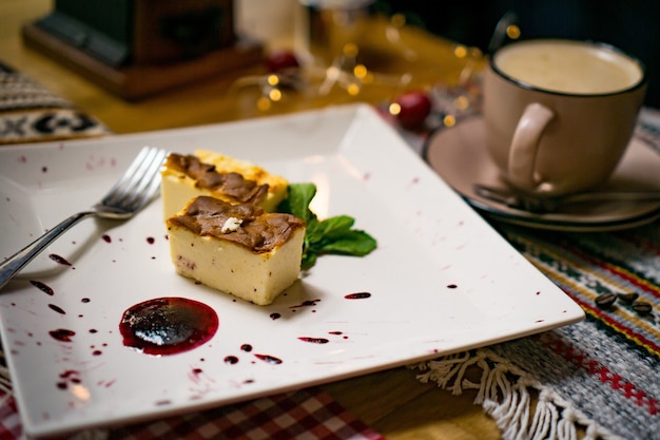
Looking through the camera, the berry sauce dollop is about 476 mm away.
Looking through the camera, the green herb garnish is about 545 mm away.
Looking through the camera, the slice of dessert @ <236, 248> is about 492 mm away.
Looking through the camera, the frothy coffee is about 611 mm away.
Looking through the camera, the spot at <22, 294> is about 478 mm away.
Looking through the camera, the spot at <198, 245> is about 501 mm away.
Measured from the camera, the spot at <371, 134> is 633 mm away.
